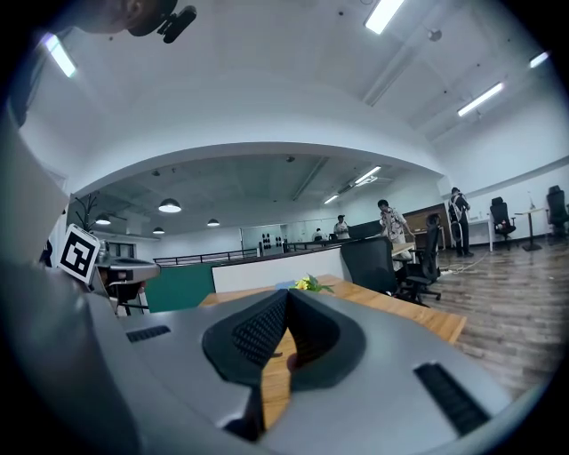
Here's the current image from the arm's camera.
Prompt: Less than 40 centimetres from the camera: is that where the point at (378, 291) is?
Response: no

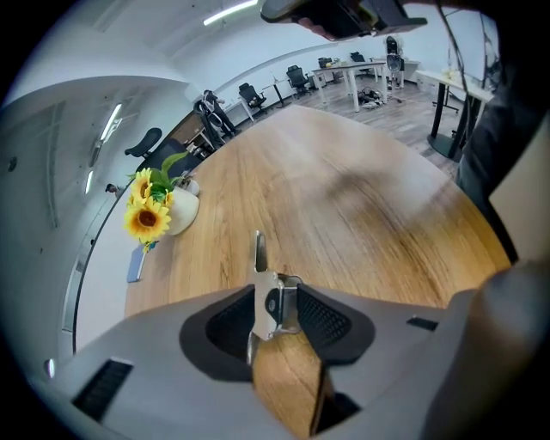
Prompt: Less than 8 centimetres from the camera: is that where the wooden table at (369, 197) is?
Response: no

